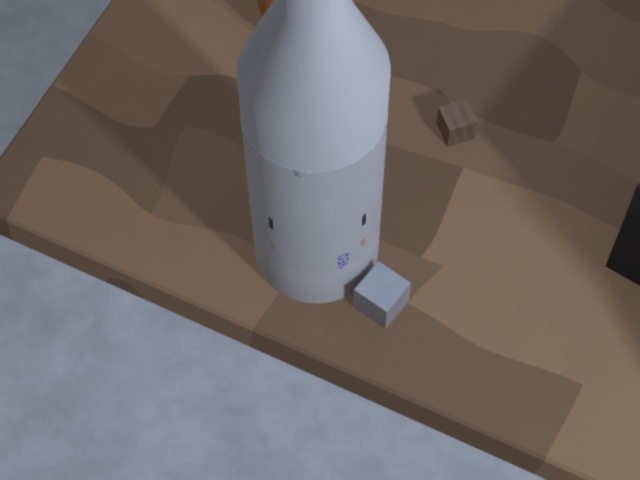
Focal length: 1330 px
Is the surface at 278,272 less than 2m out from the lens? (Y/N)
Y.

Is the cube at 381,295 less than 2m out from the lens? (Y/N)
Y.

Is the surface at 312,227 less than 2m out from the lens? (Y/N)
Y.

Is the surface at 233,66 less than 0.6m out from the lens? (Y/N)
N.

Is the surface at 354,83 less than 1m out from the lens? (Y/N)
Y.

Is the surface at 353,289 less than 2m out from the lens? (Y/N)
Y.

